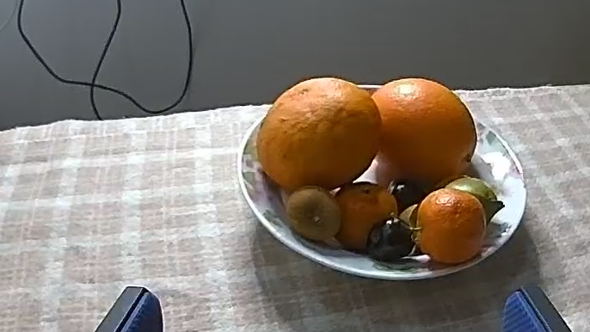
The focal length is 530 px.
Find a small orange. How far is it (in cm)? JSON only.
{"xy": [451, 218], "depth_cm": 24.6}
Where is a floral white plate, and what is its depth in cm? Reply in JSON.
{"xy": [494, 164], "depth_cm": 33.8}
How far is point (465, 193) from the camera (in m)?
0.26
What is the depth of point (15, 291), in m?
0.26
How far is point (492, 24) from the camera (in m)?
0.77
